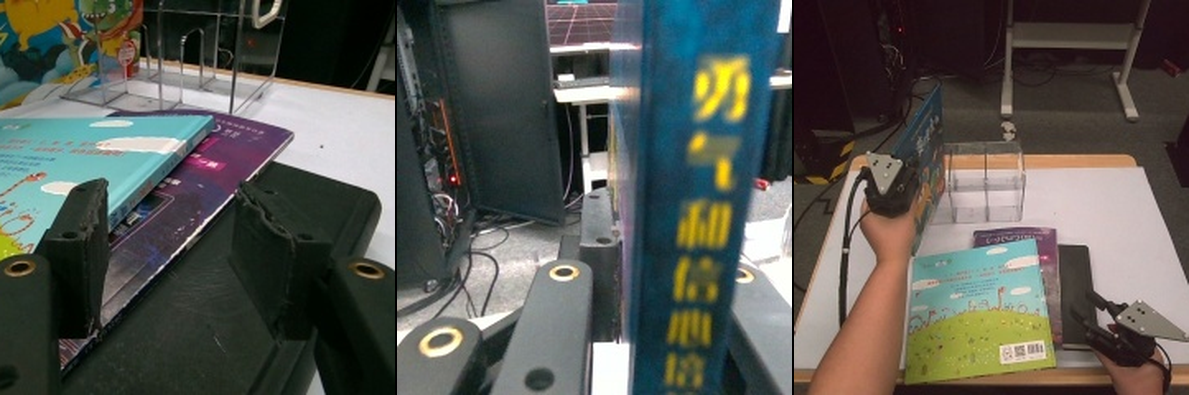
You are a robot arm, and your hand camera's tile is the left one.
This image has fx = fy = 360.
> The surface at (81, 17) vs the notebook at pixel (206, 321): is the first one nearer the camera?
no
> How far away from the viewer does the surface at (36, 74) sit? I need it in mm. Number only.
387
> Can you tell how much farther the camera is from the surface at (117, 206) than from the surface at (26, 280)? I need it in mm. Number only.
113
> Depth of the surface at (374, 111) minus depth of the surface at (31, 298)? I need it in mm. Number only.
371
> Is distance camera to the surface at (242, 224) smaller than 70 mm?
no
